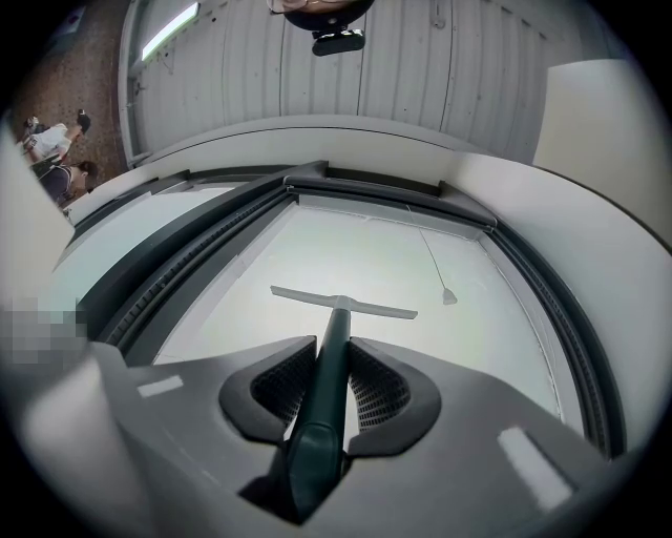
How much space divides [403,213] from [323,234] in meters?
0.291

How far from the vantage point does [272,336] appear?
209mm

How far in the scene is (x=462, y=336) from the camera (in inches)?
8.85

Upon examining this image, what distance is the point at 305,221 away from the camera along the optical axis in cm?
49.0

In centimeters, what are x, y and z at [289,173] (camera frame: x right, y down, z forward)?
(-19.9, -36.1, 57.3)

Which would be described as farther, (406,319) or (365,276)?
(365,276)

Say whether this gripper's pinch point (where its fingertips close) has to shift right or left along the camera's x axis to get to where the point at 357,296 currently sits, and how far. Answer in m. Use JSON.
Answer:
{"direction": "right", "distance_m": 0.040}

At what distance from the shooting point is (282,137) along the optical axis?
1001 mm

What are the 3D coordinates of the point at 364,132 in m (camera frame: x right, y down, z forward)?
(0.179, -0.912, 0.916)

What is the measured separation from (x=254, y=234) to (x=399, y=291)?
36.4 centimetres

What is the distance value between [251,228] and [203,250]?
0.459 ft

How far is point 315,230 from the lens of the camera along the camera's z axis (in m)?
0.450

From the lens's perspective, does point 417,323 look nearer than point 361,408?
No

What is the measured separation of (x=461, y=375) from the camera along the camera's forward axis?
5.0cm

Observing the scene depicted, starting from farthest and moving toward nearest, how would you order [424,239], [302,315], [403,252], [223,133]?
[223,133], [424,239], [403,252], [302,315]

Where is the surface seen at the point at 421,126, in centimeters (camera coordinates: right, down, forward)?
(68.3, -113.9, 98.3)

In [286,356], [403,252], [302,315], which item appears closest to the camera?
[286,356]

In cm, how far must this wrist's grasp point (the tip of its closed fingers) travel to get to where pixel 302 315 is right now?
14.7

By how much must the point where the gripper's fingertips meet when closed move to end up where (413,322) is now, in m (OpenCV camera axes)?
(0.132, 0.045, 0.141)

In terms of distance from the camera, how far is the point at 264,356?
0.067 metres

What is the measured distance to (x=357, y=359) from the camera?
90mm

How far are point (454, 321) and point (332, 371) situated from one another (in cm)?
27.6

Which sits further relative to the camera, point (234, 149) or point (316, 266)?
point (234, 149)

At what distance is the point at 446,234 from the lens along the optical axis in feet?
1.720

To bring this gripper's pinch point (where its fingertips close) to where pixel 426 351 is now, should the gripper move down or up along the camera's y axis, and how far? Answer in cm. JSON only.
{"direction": "down", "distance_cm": 8.0}

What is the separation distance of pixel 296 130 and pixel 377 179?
28.09 inches

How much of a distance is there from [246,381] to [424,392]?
0.215 feet
